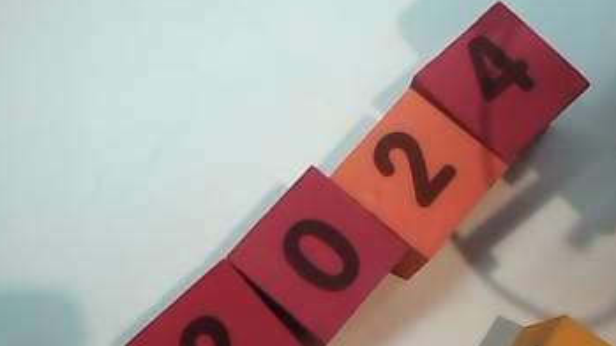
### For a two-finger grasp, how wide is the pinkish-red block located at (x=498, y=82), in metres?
0.049 metres, roughly.

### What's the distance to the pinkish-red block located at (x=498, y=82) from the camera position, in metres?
The pinkish-red block located at (x=498, y=82) sits about 0.320 metres away.

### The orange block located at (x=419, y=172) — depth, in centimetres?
It's 31.4 centimetres away.

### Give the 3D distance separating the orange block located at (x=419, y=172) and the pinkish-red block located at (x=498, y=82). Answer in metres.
0.049 metres or so.

